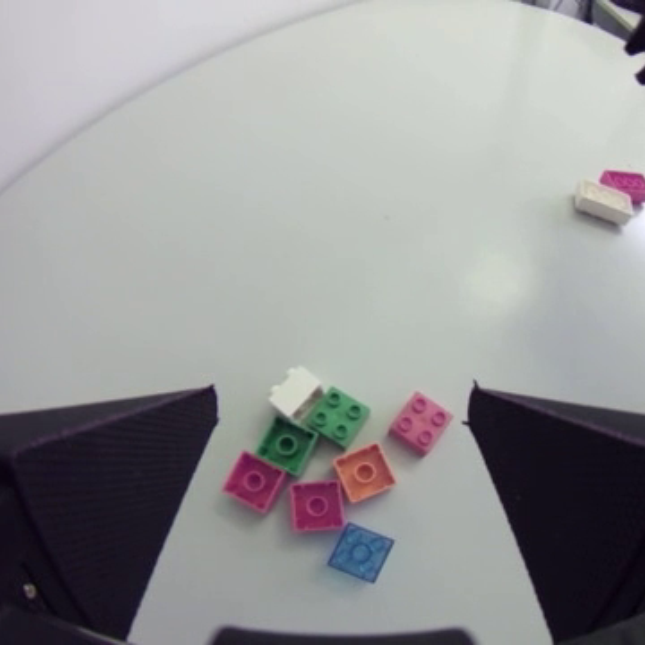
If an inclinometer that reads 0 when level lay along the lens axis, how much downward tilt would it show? 63 deg
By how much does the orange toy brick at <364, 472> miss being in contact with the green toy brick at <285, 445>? 1.6 centimetres
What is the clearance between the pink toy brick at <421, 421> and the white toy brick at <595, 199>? 26.0 centimetres
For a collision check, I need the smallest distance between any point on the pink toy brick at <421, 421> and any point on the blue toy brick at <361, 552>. 5.9 centimetres
